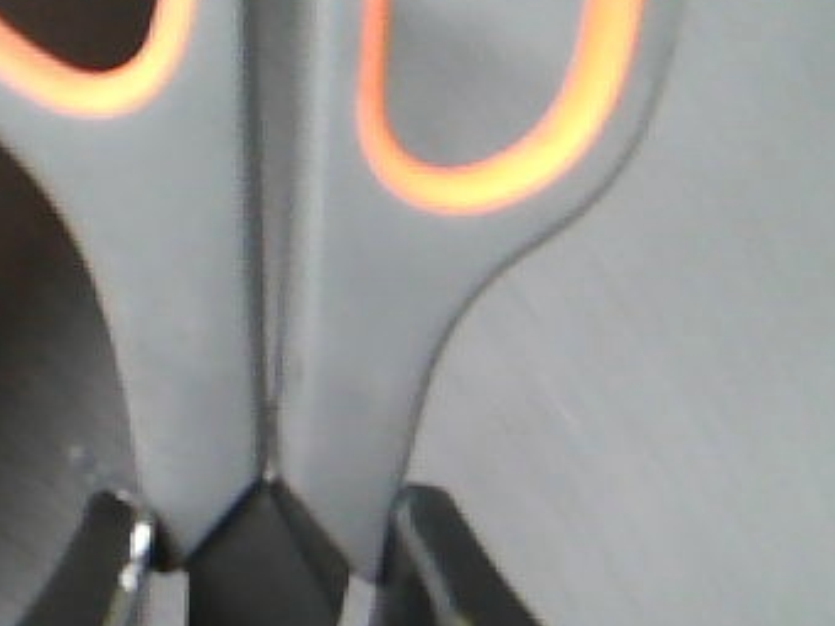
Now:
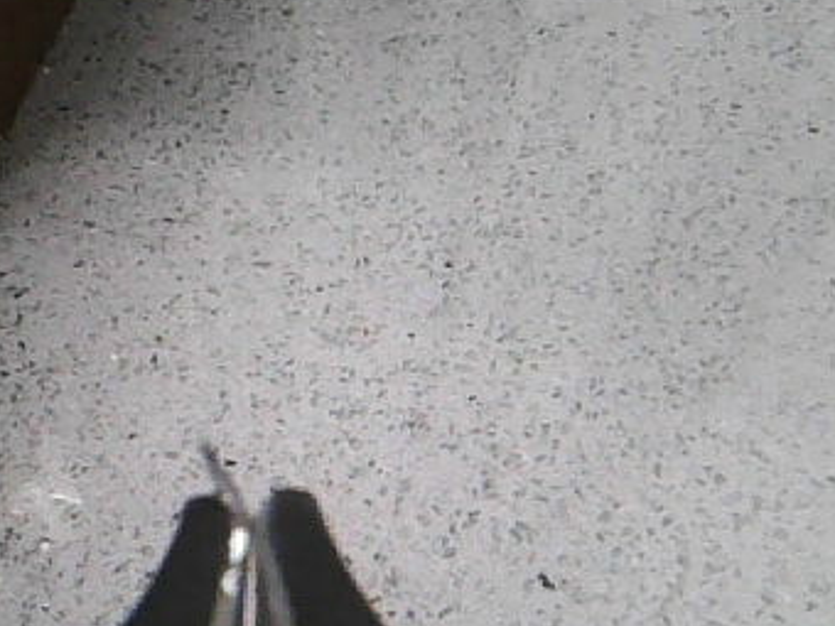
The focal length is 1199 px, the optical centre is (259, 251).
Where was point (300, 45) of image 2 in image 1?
hidden
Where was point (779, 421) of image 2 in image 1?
out of view
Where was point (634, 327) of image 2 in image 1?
out of view
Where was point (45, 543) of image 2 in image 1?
out of view
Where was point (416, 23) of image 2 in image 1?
hidden
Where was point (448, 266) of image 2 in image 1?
out of view
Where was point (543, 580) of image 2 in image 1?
out of view
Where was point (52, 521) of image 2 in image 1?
out of view
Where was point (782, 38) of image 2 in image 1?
out of view
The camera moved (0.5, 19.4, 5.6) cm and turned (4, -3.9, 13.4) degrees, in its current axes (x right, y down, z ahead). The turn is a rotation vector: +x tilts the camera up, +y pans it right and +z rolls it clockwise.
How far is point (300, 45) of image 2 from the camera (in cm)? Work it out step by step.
In image 1: hidden, so can't triangulate
Estimated depth: about 35.0 cm
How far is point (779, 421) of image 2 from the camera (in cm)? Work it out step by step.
In image 1: out of view, so can't triangulate
Estimated depth: about 27.9 cm
